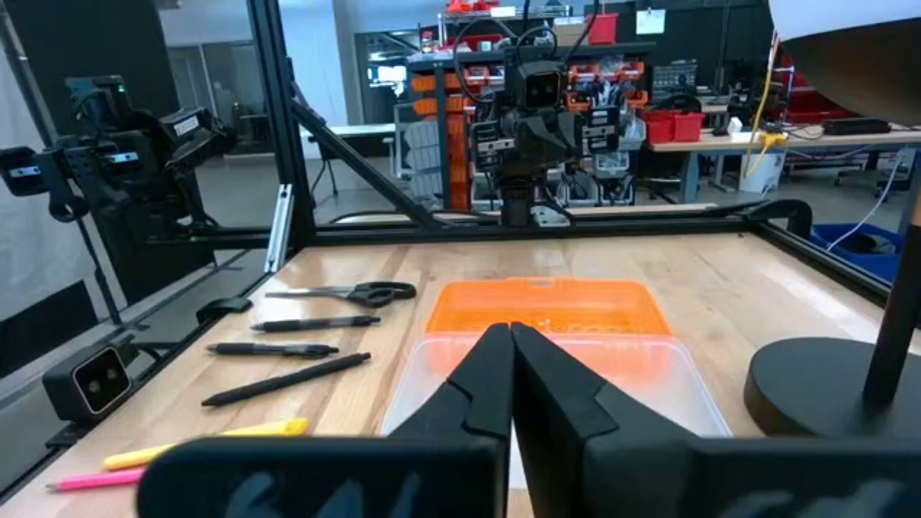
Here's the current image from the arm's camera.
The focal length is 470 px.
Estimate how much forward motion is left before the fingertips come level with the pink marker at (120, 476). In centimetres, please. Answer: 14 centimetres
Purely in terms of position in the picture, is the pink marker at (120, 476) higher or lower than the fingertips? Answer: lower
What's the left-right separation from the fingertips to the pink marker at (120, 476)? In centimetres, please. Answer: left 24 centimetres
